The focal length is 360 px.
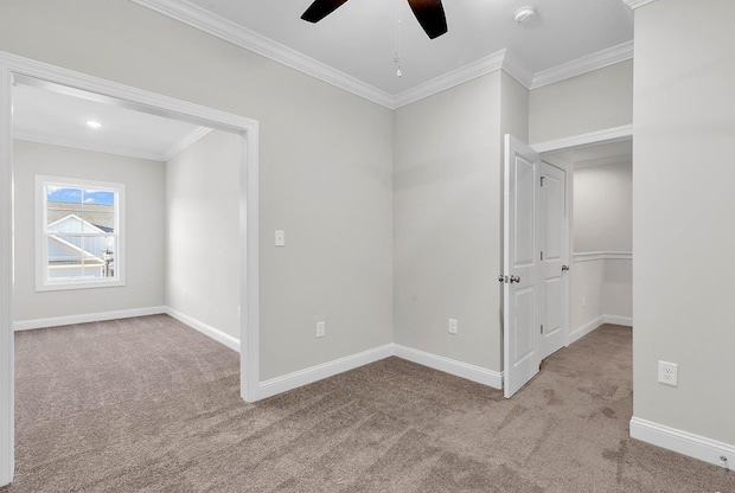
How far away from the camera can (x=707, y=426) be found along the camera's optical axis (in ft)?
6.37

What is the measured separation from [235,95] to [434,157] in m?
1.78

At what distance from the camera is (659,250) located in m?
2.07

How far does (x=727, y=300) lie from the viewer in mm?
1875

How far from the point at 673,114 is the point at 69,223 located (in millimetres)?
7006

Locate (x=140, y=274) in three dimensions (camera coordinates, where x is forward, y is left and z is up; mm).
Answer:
(5796, 3643, -447)

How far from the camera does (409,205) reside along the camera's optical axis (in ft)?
11.8

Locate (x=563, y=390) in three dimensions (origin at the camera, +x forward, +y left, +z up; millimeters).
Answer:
(2886, -1581, -1160)

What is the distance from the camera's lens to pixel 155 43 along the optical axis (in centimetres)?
222

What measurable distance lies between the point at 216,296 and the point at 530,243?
11.7 ft

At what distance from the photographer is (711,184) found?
191 centimetres

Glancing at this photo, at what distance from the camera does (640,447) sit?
208 cm

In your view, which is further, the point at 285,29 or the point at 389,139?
the point at 389,139

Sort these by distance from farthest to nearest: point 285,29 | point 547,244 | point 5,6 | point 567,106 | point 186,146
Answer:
point 186,146, point 547,244, point 567,106, point 285,29, point 5,6

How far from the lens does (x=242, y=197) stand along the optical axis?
8.83 ft

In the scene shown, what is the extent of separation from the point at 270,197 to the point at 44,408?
7.27 feet

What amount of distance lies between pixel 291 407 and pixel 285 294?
0.83 metres

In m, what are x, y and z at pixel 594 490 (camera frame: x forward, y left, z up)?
(1.73, -1.09, -1.17)

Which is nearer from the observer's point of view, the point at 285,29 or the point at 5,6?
the point at 5,6

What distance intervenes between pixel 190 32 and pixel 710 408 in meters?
3.80

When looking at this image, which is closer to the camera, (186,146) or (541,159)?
(541,159)

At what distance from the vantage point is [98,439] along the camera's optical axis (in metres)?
2.20

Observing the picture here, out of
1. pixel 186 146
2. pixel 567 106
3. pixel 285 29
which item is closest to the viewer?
pixel 285 29
